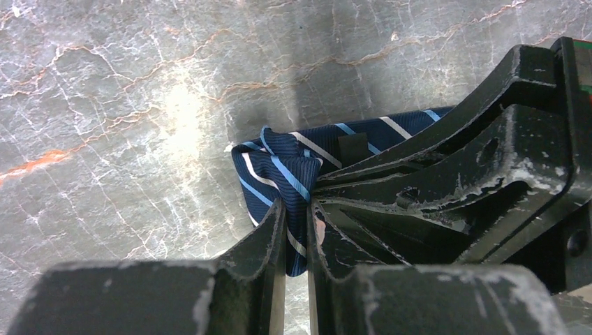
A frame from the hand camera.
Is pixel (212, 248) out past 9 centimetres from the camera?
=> Yep
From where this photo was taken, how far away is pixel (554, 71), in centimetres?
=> ~8.4 centimetres
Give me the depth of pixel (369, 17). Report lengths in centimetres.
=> ~15.4 centimetres
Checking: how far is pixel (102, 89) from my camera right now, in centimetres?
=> ~14.3 centimetres
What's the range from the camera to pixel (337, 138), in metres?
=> ~0.166 metres
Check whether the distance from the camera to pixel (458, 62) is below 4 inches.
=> Nope
